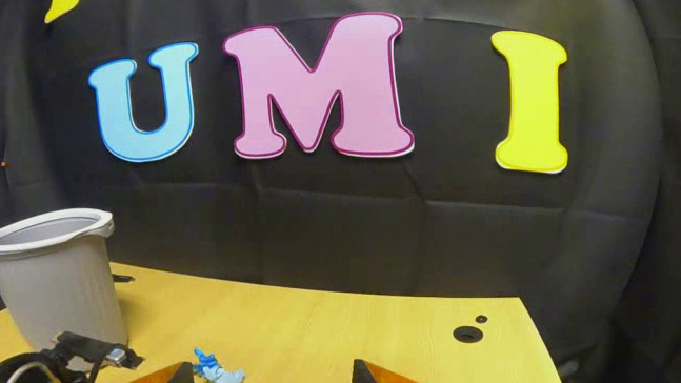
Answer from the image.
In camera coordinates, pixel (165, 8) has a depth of 24.6in.
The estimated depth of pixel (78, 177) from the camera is 29.7in.
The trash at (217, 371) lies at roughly 15.5in from the camera.
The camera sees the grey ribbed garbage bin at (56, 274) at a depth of 12.9in.
